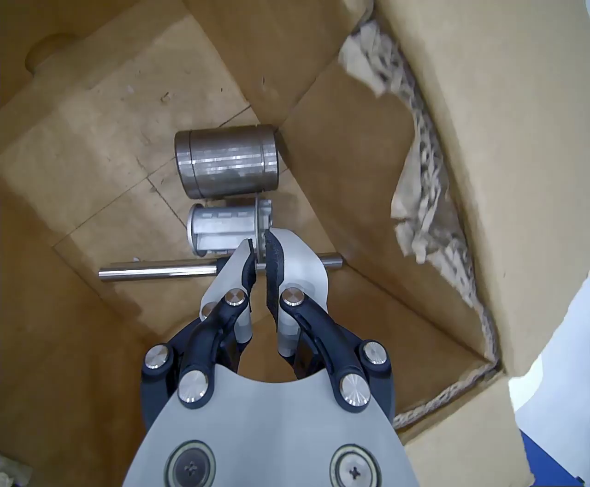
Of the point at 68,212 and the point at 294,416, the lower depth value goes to the point at 294,416.
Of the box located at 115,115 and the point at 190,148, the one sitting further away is the box located at 115,115.
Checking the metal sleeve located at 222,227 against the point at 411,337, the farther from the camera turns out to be the metal sleeve located at 222,227.
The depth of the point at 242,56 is 14 cm.
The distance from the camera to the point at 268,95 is 14 cm.
